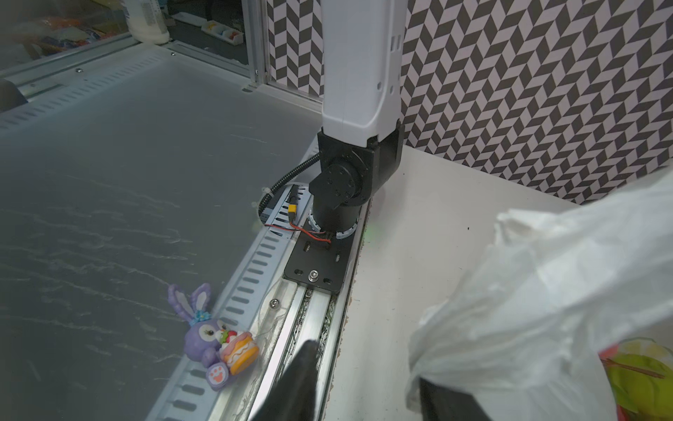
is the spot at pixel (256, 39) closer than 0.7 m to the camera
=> Yes
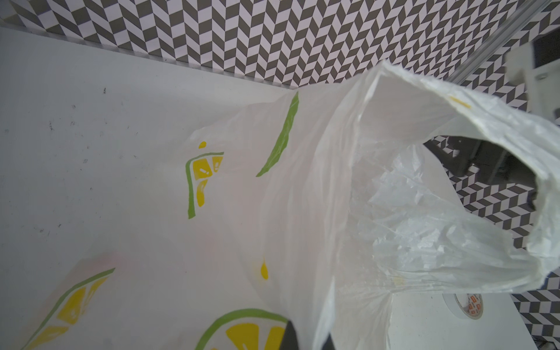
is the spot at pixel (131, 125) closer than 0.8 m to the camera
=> Yes
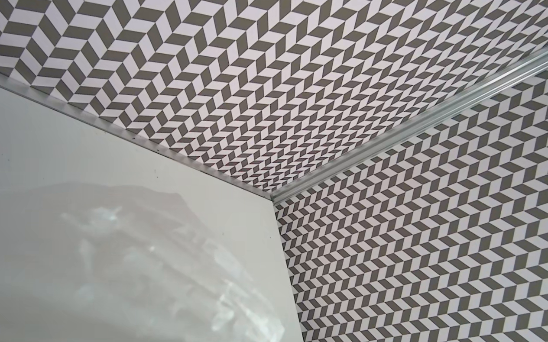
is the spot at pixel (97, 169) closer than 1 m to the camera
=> Yes
